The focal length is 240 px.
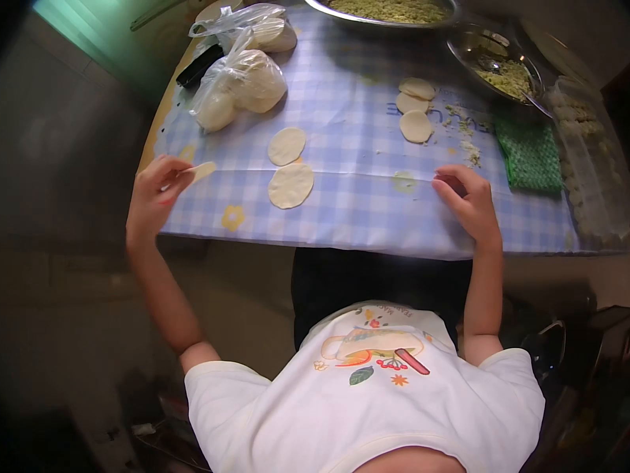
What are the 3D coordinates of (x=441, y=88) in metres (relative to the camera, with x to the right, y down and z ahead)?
(0.199, -0.235, 0.293)

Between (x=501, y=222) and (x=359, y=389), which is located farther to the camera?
(x=501, y=222)

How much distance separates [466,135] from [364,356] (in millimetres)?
332

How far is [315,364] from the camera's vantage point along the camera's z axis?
0.246 metres

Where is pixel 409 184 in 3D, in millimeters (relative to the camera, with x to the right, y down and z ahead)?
(121, -66, 287)

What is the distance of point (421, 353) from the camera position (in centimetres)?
23.4

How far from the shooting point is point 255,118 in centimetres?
33.3

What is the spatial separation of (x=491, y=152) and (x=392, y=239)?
210mm

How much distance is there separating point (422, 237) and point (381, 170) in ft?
0.332

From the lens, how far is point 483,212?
0.717ft

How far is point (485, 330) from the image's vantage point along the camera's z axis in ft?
0.842

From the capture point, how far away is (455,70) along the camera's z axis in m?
0.283

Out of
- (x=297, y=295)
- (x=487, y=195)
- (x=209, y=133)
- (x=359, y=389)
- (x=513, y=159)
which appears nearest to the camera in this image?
(x=359, y=389)

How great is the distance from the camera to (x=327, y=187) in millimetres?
305

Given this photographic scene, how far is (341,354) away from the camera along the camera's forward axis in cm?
26.7

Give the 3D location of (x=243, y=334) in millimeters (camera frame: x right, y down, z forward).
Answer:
(-406, 549, 1234)

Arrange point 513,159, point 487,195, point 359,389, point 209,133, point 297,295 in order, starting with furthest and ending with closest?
point 297,295, point 209,133, point 513,159, point 487,195, point 359,389

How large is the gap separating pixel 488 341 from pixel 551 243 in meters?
0.193

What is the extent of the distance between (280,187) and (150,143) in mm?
311

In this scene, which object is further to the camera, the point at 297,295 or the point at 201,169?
the point at 297,295

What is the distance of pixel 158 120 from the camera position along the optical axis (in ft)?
1.235

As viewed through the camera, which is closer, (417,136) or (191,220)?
(417,136)

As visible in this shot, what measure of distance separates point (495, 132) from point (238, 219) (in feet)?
1.342
